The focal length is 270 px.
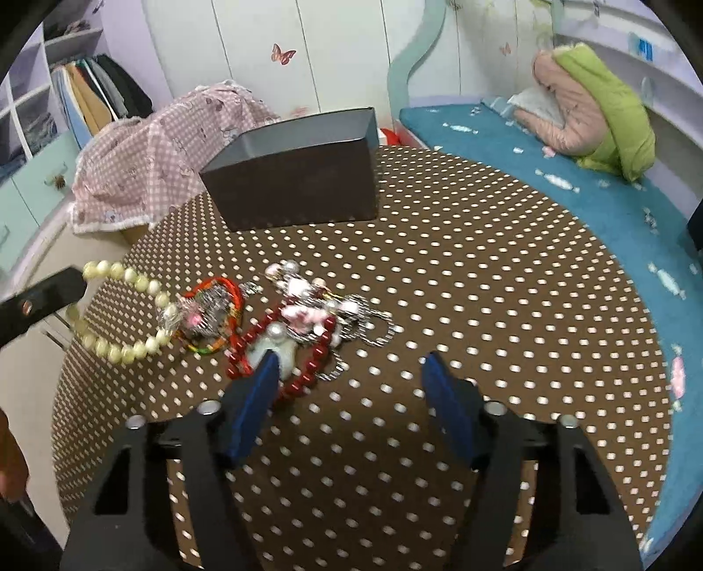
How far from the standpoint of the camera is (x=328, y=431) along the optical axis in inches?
4.61

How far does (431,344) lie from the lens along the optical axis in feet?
0.447

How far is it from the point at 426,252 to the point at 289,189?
0.111 metres

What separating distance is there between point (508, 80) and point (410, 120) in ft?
2.526

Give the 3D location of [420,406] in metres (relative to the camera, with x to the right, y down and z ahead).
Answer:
(0.033, 0.057, 0.117)

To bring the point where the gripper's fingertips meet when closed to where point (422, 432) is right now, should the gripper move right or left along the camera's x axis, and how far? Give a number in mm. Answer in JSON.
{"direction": "right", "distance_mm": 32}

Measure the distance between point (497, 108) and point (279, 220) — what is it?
4.996 feet

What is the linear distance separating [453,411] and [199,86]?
1304 millimetres

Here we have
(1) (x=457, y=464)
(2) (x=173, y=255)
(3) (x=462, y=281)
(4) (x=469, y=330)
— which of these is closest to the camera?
(1) (x=457, y=464)

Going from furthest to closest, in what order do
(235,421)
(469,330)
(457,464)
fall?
(469,330) → (457,464) → (235,421)

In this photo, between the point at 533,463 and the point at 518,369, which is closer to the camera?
the point at 533,463

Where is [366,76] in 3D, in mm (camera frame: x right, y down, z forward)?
(80, -1070, 1082)

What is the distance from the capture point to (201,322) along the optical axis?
0.159 metres

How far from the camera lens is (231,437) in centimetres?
6.4

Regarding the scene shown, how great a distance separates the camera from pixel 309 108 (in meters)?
1.190

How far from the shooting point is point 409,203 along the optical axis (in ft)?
0.711

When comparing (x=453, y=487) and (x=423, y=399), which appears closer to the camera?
(x=453, y=487)

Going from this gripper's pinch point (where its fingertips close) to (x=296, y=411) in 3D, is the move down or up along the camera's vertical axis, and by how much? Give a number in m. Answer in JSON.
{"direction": "down", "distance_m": 0.027}

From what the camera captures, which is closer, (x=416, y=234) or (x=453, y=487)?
(x=453, y=487)

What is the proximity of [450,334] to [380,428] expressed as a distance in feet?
0.202

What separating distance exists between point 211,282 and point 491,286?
0.631 ft

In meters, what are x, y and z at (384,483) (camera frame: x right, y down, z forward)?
(0.015, 0.087, 0.096)

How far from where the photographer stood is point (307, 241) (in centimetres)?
20.7

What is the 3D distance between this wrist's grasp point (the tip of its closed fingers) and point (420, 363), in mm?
34

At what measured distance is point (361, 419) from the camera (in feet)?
0.387

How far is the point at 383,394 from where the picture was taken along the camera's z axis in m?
0.124

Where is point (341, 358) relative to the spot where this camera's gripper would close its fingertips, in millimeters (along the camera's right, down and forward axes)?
(-6, 2, 12)
